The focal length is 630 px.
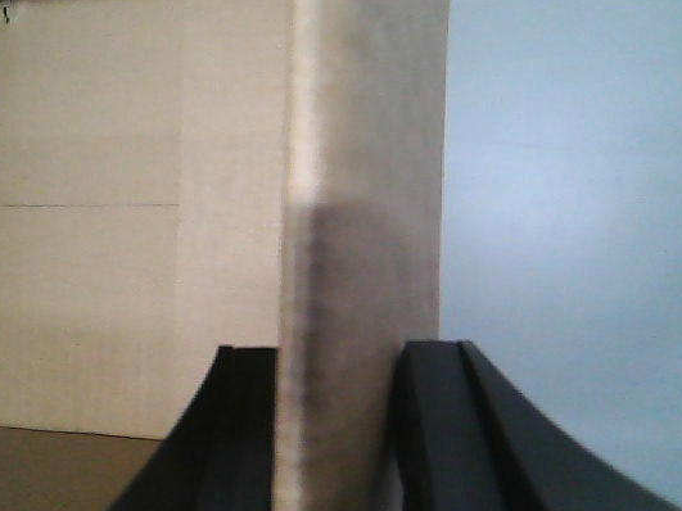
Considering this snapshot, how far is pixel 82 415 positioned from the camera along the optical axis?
35.7cm

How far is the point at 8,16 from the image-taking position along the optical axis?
1.237ft

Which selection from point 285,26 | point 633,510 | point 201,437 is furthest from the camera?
point 285,26

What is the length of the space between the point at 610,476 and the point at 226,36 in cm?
31.0

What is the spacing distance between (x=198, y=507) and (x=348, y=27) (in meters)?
0.060

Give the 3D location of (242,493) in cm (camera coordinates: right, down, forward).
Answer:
(-1.1, 2.8, 7.8)

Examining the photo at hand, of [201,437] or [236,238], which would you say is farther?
[236,238]

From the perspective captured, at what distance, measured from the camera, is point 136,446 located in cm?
34.1

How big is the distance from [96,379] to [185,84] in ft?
0.546

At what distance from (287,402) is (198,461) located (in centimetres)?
1.6

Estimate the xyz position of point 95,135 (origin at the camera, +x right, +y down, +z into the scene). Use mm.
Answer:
(-138, -68, 362)

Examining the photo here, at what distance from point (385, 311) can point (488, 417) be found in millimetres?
24

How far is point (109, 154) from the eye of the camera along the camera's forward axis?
360mm

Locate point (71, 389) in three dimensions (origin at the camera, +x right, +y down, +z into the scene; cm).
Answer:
(-14.6, 7.2, 35.8)

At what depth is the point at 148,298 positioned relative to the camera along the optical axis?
352 mm

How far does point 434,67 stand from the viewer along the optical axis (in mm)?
162

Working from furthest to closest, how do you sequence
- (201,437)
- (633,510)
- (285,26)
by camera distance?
1. (285,26)
2. (201,437)
3. (633,510)

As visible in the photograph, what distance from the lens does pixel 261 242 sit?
0.331m

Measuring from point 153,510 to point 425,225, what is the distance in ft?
0.329

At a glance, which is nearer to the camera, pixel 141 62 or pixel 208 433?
pixel 208 433

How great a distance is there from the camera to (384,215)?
0.338 feet

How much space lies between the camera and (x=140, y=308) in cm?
35.2
